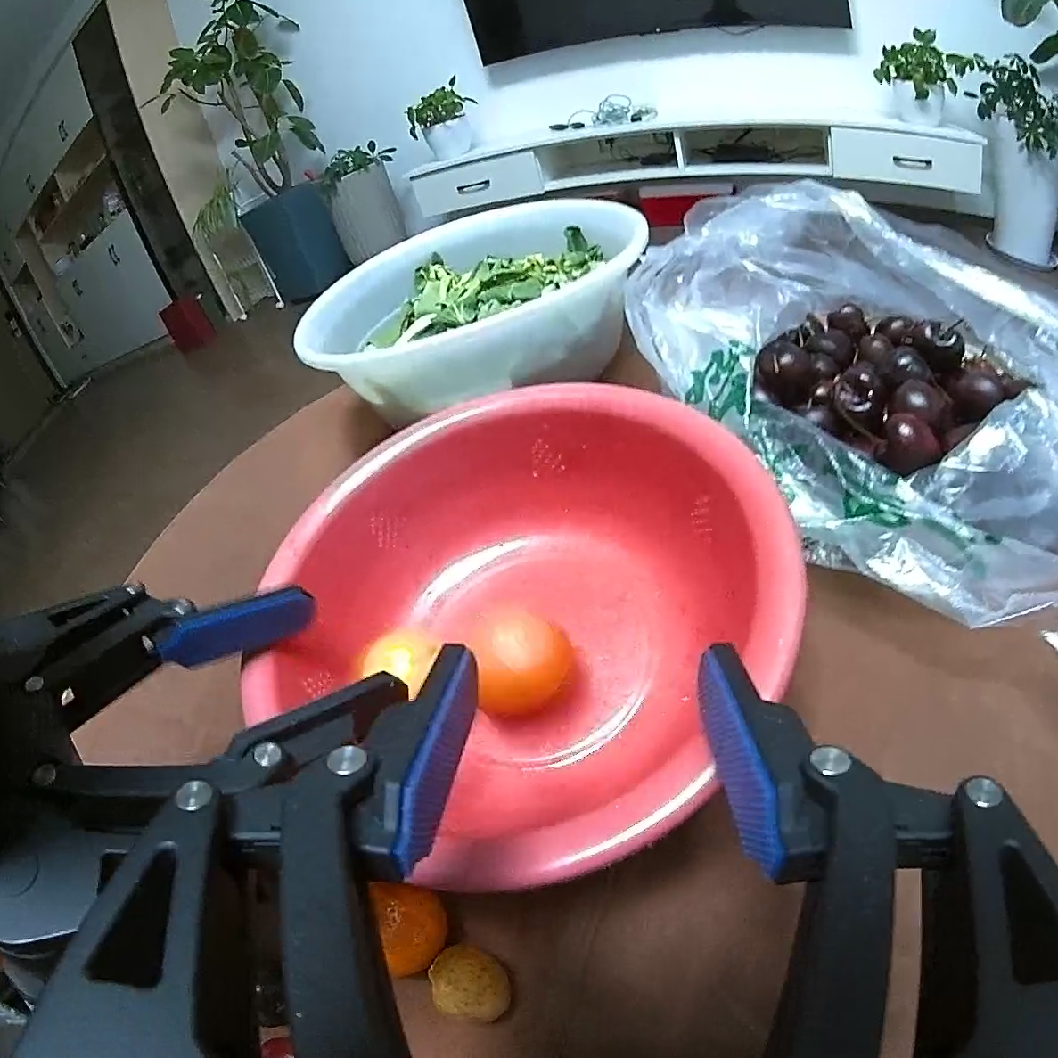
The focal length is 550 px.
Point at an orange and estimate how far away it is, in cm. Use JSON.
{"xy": [521, 653], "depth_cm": 17.9}
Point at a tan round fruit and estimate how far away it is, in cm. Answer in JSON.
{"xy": [467, 979], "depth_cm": 11.6}
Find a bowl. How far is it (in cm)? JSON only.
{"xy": [601, 508], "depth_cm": 24.4}
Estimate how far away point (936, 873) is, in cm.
6.0
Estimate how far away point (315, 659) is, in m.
0.187
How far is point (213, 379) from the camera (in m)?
2.003
